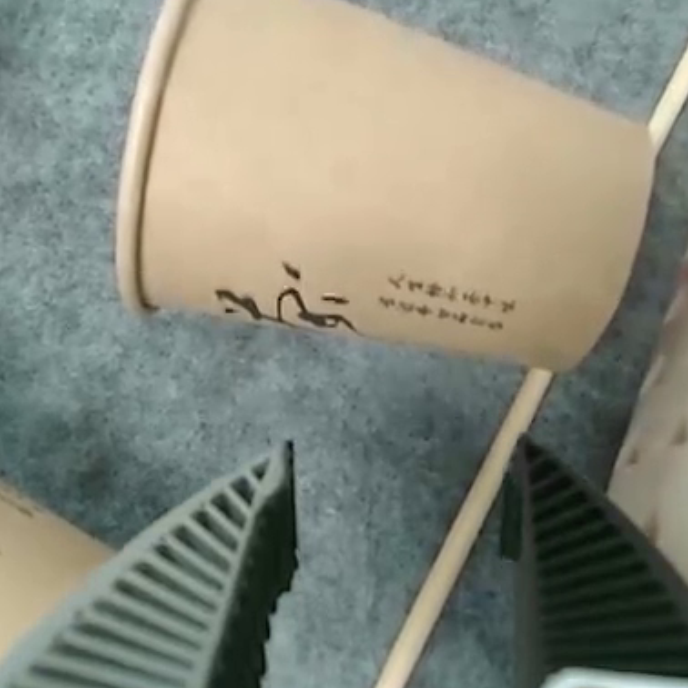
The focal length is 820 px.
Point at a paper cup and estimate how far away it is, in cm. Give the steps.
Pixel: (386, 186)
Endpoints: (134, 107), (626, 271)
Size in pixels = √((626 - 134)² + (271 - 107)²) = 519 px
Physical size ≈ 8.6 cm
Distance from the camera = focal length · physical size / size in pixels = 820 · 8.6 / 519 = 13.6 cm
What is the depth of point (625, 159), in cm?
14.6
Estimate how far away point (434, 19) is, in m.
0.22
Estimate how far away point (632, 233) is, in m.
0.14
